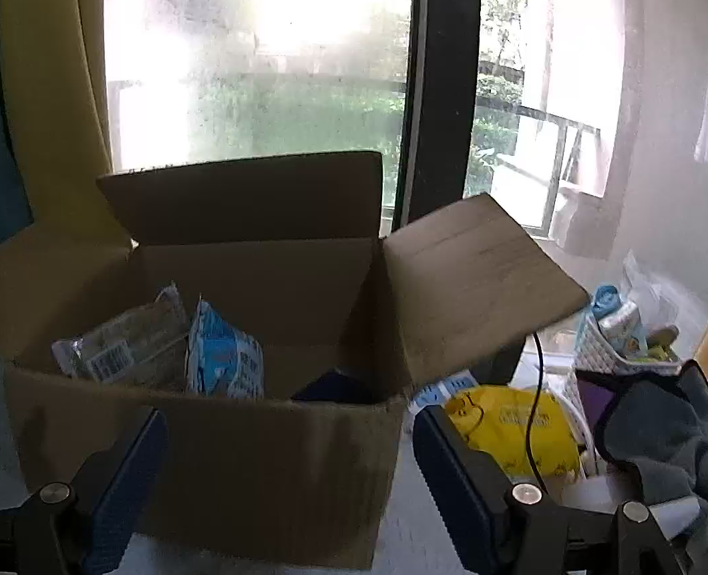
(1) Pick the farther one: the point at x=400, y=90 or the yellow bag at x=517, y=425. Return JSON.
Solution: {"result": "point at x=400, y=90"}
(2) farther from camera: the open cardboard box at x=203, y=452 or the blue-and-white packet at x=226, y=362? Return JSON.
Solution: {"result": "blue-and-white packet"}
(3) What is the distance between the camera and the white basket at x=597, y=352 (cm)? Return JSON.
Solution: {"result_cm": 35.8}
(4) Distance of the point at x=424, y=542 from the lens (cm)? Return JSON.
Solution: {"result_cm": 27.4}
